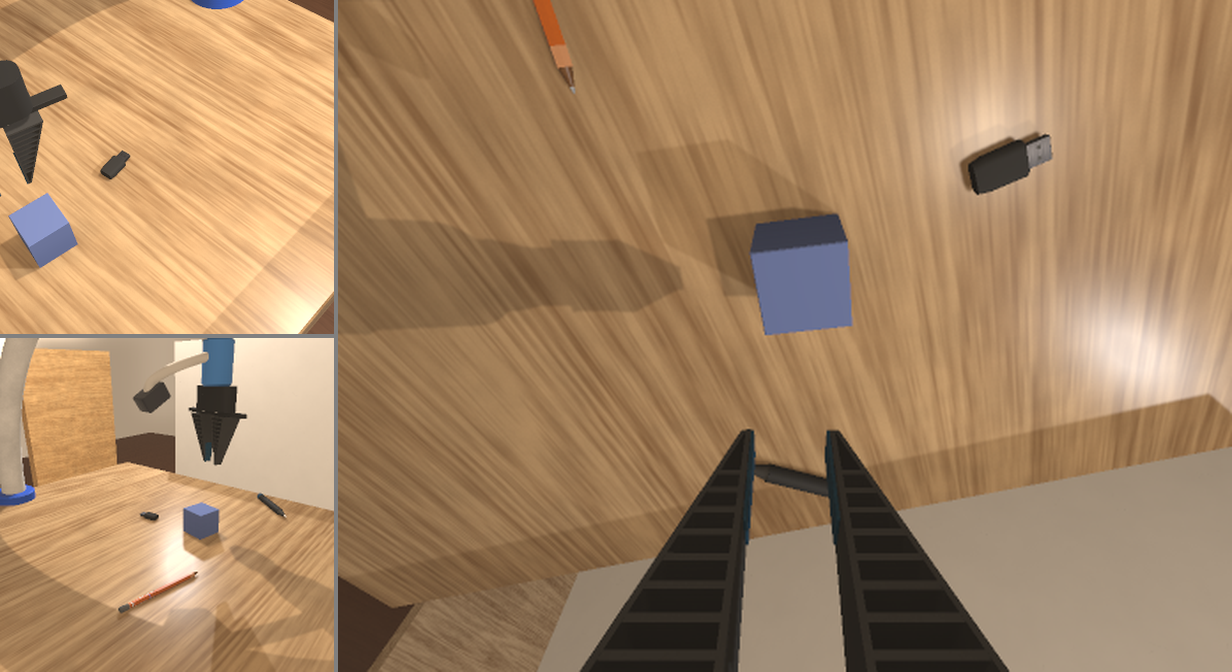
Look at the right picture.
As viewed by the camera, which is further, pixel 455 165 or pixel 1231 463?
pixel 1231 463

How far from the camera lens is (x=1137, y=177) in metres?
0.21

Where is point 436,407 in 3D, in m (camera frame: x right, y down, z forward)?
(-0.255, 0.052, 0.303)

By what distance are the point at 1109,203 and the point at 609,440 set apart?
360 millimetres

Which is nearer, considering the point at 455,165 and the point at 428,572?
the point at 455,165

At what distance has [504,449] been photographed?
0.33 m

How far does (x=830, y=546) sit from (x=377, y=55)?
67.8 cm

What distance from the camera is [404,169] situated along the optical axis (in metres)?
0.21

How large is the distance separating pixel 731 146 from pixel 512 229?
0.13 meters

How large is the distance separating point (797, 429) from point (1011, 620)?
40.6cm

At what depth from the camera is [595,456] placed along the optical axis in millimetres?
331

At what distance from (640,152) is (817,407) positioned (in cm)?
19.7

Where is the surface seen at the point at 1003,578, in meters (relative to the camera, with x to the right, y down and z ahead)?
(0.276, 0.307, 0.523)

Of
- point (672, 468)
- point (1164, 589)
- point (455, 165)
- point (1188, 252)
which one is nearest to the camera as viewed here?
point (455, 165)

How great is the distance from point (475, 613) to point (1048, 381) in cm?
194.8

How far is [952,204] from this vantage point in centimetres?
22.3

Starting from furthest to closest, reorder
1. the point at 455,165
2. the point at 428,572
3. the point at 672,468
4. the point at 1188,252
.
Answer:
1. the point at 428,572
2. the point at 672,468
3. the point at 1188,252
4. the point at 455,165

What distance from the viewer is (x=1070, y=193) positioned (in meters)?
0.22

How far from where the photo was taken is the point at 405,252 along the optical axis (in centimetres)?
24.0

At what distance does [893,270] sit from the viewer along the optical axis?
24.4cm

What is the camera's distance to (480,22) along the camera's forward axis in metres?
0.18

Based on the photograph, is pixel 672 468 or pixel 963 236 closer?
pixel 963 236

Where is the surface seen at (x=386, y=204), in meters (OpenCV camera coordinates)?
(-0.217, -0.071, 0.225)
